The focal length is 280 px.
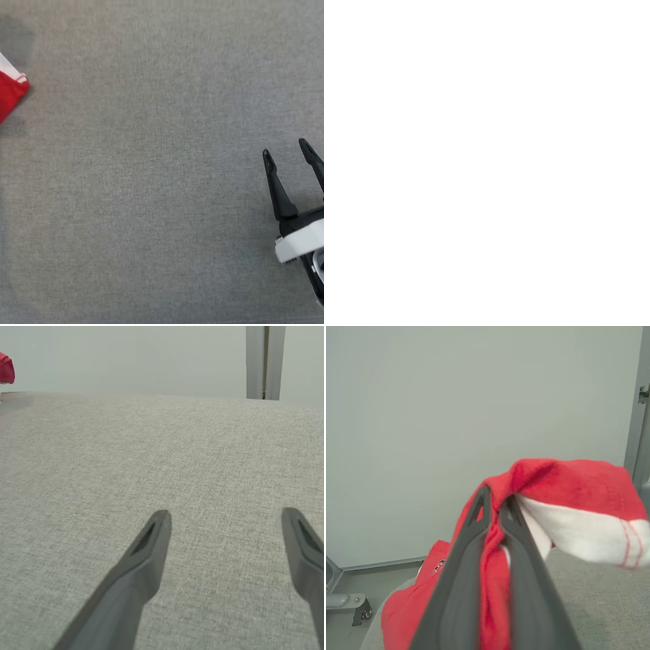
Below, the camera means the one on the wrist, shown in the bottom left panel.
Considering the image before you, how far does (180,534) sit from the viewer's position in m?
0.161

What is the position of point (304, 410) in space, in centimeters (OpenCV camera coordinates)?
(14.6, -8.1, 26.6)

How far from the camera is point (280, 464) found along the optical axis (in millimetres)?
195

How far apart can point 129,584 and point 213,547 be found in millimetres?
82

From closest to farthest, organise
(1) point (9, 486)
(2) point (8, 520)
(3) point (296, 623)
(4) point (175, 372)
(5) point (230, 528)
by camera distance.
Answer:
(3) point (296, 623) → (5) point (230, 528) → (2) point (8, 520) → (1) point (9, 486) → (4) point (175, 372)

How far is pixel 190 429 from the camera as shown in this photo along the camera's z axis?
0.261 m

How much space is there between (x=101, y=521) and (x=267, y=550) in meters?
0.103

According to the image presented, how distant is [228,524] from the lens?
15.9cm

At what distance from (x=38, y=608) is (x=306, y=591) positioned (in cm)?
12.8

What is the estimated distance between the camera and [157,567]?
87mm

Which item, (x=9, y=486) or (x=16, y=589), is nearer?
(x=16, y=589)

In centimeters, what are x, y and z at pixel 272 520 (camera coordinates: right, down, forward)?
(6.4, 2.0, 15.4)

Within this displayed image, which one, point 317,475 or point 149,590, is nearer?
point 149,590

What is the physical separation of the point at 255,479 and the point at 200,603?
0.315ft

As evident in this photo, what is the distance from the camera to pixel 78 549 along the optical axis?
0.170 metres

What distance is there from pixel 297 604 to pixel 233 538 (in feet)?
0.157

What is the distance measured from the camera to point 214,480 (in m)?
0.193

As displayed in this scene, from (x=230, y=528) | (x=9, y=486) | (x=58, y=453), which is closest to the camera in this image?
(x=230, y=528)

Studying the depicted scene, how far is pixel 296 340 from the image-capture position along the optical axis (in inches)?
19.76

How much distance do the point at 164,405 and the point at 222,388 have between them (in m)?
0.358

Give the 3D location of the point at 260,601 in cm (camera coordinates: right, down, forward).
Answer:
(4.5, 5.3, 12.1)

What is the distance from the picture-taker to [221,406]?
0.298 meters
